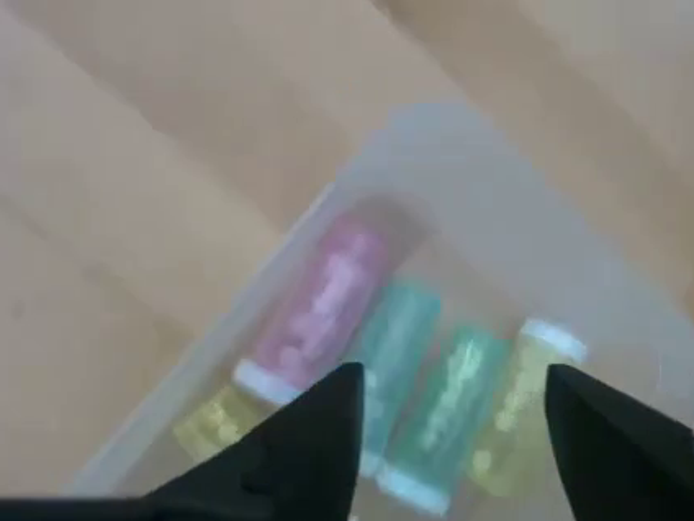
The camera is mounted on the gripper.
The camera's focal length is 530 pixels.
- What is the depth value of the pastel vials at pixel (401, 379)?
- Estimated at 0.192 m.
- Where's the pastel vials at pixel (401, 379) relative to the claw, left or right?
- left
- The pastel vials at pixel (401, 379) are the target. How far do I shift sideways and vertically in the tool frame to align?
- You'd move 0.015 m left and 0.041 m down.
